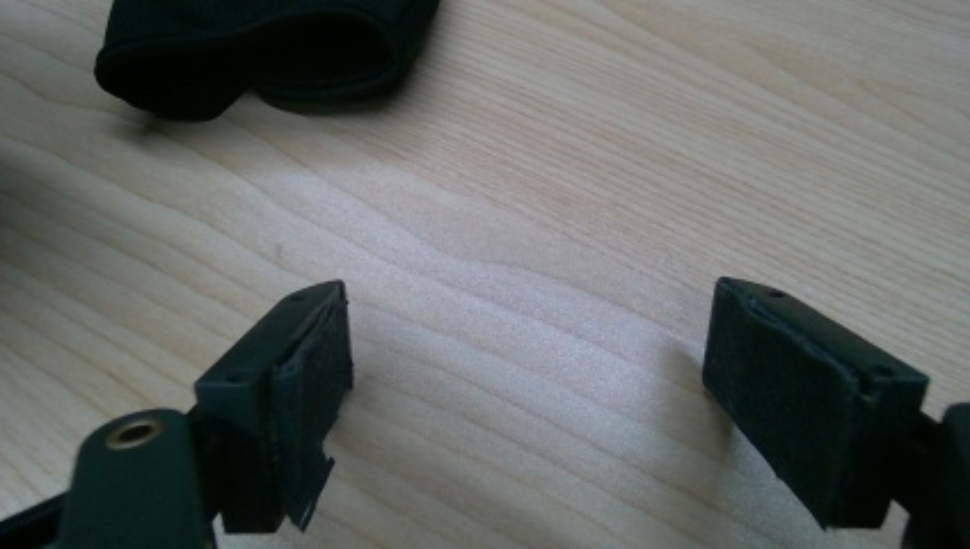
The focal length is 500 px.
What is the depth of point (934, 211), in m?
0.131
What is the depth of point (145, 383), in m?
0.105
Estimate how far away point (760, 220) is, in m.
0.128
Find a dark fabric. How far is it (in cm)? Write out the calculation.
Position in the image: (191, 51)
Edge pixels: (97, 59), (412, 59)
Size in the image = 412 − 97 = 315 px
Actual size ≈ 8.0 cm
Distance = focal length × actual size ÷ size in the image = 500 × 8.0 ÷ 315 = 12.7 cm
